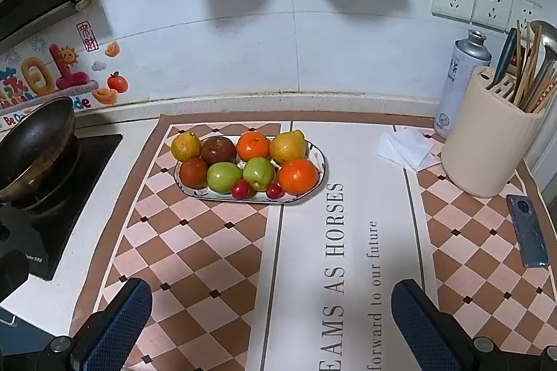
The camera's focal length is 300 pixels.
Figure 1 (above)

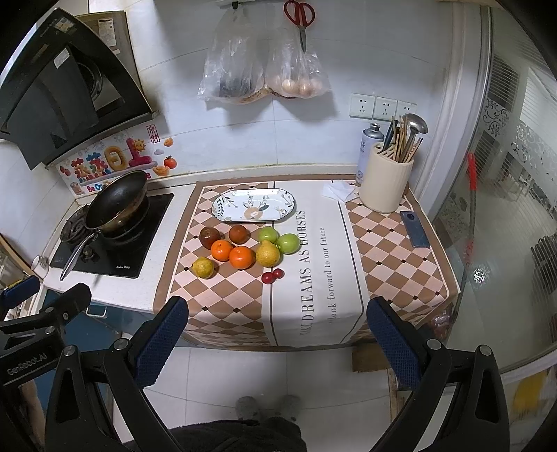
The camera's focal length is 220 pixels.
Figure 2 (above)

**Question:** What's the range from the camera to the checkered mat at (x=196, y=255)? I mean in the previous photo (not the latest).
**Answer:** 45.8 centimeters

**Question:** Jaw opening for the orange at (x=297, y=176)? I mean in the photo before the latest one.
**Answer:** 6.4 centimeters

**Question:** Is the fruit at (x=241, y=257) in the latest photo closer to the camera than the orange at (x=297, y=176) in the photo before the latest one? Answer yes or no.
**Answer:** No

